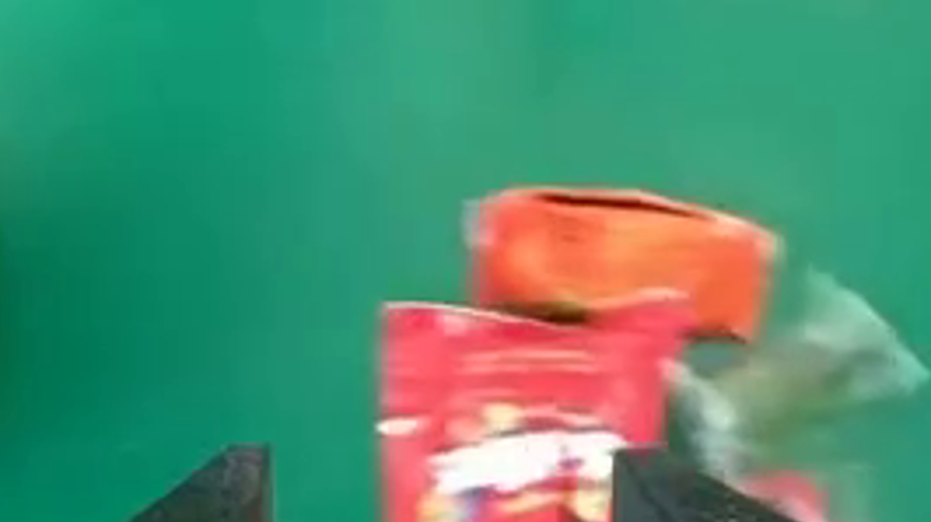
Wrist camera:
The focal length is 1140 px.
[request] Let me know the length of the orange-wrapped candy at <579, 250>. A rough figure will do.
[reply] ~3 in.
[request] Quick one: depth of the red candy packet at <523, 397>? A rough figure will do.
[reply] ~12 in.
